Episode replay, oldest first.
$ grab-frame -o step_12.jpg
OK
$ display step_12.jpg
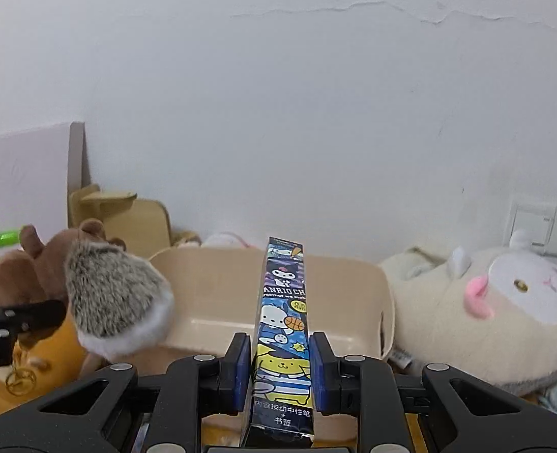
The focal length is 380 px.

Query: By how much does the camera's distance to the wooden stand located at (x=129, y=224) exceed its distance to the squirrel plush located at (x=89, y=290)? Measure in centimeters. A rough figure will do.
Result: 48 cm.
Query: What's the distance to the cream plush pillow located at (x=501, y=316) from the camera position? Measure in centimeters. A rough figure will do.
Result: 32 cm.
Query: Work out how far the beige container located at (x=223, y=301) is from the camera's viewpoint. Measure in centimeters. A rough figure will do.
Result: 52 cm.
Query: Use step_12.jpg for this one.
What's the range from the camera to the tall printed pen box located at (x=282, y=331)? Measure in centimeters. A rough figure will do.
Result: 13 cm.
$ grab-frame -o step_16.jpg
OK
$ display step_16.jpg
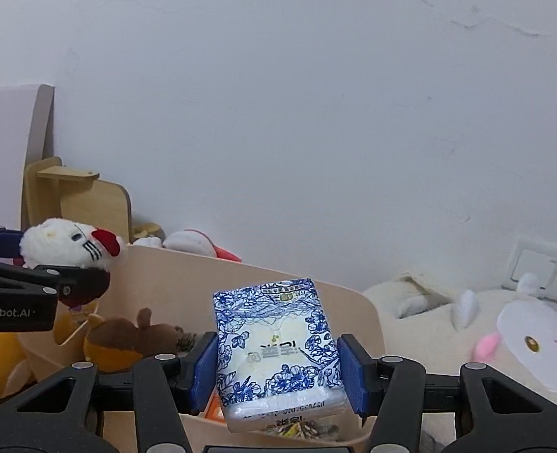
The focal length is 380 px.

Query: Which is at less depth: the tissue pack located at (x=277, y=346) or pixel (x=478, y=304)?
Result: The tissue pack located at (x=277, y=346).
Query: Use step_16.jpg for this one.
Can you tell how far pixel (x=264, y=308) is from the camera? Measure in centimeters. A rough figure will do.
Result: 14 cm.
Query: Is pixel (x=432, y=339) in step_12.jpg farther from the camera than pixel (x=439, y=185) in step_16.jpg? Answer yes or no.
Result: No.
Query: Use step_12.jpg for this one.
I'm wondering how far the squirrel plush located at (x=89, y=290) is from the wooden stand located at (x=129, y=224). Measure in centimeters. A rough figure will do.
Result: 51 cm.
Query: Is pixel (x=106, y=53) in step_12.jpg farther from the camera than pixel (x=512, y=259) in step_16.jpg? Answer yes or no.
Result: Yes.
